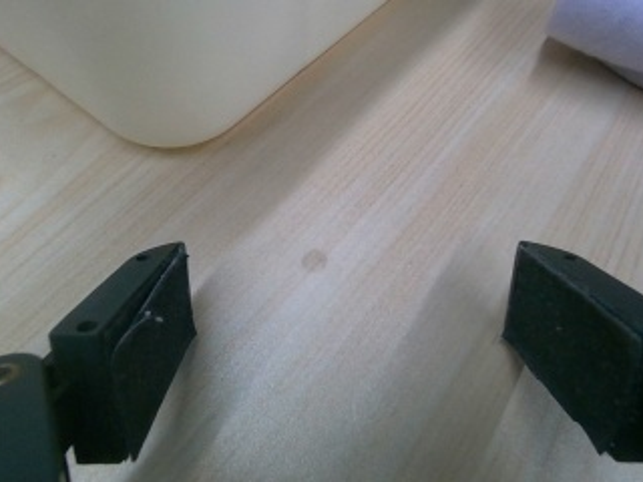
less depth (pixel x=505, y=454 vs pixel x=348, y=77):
Pixel x=505, y=454
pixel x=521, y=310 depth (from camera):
8.4 cm
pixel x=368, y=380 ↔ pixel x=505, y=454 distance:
3.2 cm
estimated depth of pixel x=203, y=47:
10.2 cm
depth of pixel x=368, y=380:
10.0 cm
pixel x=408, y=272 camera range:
11.4 cm
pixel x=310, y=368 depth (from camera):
10.1 cm
